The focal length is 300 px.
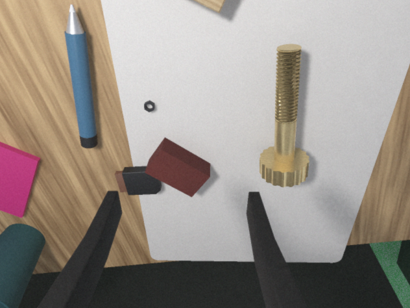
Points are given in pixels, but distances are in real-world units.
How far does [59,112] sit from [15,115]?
4.8 centimetres

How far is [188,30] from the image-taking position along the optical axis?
0.836ft

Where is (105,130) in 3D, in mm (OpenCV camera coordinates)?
(-106, -25, 316)

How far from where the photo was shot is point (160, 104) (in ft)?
0.967

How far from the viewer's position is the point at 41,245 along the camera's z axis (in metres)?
0.406

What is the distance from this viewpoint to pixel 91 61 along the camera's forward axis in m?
0.273

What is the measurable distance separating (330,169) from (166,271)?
53.9 cm

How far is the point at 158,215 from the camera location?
0.383 m

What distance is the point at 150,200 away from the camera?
1.207ft

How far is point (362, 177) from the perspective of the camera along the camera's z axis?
0.339m

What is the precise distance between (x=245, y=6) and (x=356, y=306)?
605 mm

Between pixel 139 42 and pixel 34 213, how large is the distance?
0.900ft

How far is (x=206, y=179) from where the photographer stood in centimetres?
31.6

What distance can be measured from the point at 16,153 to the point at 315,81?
0.324 m

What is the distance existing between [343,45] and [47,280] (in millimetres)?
859

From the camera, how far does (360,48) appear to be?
259 millimetres

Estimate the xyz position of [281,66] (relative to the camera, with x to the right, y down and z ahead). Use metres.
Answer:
(0.062, -0.071, 0.241)

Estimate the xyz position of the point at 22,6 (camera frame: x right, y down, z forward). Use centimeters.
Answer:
(-15.6, -12.6, 24.8)

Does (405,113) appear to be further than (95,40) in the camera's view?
Yes
